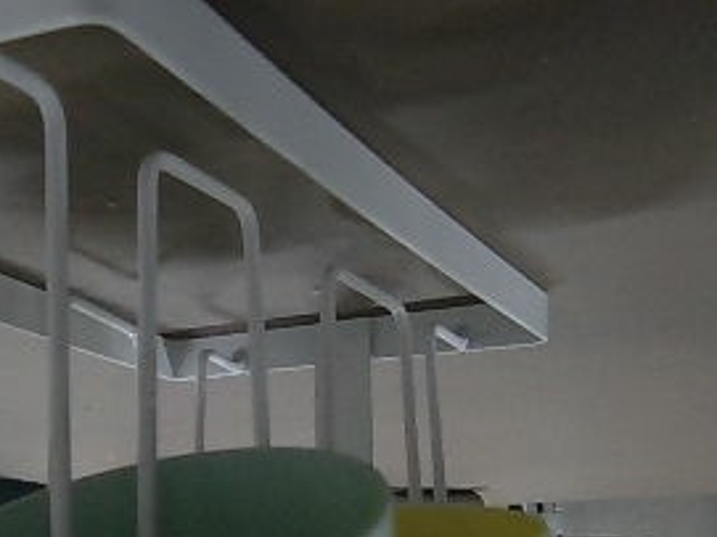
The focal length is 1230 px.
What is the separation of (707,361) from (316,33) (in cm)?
29.0

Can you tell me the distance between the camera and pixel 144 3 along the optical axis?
17.6 cm

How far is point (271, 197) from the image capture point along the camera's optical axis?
0.922ft

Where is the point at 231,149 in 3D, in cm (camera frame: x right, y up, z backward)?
(-2.6, 2.4, -25.4)

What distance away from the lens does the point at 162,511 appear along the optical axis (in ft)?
0.688

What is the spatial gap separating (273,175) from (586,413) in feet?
1.093

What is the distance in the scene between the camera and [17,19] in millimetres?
172

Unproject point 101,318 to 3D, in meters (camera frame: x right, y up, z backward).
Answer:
(-0.071, -0.014, -0.337)

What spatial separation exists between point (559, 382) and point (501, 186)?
22.7 cm

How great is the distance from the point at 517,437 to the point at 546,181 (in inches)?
15.01

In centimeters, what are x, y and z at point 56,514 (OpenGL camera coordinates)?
(-4.7, -3.8, -18.6)

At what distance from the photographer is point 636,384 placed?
49.7cm

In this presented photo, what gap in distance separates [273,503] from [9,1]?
91mm

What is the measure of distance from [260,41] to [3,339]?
232 mm

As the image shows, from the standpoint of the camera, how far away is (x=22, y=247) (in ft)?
1.028

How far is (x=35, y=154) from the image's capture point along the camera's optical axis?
0.832 feet

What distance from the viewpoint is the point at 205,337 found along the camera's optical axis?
41.1cm

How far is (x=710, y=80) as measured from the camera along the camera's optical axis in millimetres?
228
